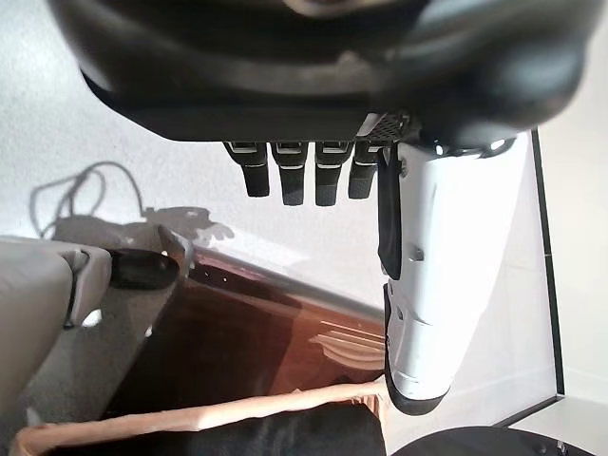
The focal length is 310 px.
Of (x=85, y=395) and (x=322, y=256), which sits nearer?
(x=85, y=395)

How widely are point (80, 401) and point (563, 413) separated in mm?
1601

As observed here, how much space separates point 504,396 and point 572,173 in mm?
1039

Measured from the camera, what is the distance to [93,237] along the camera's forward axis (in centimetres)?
48.8

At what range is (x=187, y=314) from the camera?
0.779 feet

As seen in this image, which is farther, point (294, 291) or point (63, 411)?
point (63, 411)

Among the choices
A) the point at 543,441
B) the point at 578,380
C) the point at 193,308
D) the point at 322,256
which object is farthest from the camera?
the point at 578,380

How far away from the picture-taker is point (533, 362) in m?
1.31

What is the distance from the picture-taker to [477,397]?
1059 millimetres

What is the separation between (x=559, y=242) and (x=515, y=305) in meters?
0.42

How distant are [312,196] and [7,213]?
0.54 metres

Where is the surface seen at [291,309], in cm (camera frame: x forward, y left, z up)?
(27.8, 1.9, -7.9)

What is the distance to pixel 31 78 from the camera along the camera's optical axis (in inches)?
18.28

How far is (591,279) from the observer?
51.08 inches

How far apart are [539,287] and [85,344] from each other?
5.615 ft

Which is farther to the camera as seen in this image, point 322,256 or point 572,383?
point 572,383

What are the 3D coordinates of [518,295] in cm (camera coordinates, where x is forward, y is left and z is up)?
(131.4, -88.6, -31.7)

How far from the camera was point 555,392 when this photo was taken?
4.534 ft

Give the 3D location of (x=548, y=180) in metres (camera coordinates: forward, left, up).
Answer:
(1.509, -1.168, 0.209)

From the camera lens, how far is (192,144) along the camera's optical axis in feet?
1.95

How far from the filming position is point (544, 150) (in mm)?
1544

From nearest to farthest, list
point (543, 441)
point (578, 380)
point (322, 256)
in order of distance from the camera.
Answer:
point (543, 441)
point (322, 256)
point (578, 380)

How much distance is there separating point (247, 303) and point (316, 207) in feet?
1.68
